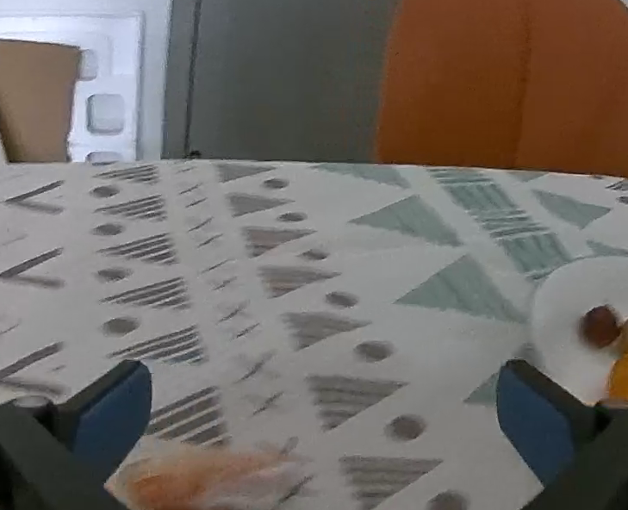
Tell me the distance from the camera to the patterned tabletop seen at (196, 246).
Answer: About 40.4 centimeters
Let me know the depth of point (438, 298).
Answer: About 39.4 centimeters
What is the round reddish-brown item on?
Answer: It is on a white plate or shallow dish at the right.
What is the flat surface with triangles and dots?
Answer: It is a tabletop with a patterned covering.
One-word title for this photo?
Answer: Tabletop
